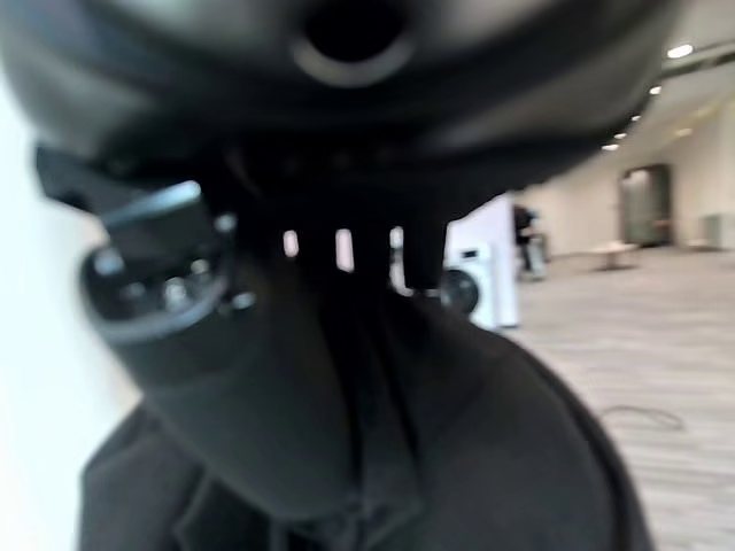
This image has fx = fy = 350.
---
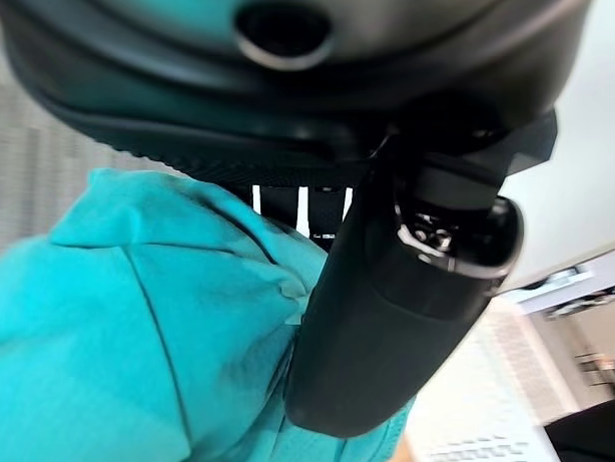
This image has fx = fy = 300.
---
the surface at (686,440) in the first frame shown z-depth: 106.4cm
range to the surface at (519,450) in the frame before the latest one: 9.3cm
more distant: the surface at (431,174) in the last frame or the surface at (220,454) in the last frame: the surface at (220,454) in the last frame
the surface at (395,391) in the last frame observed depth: 7.8cm
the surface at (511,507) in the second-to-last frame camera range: 8.6cm
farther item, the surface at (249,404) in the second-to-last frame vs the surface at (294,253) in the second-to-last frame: the surface at (294,253) in the second-to-last frame
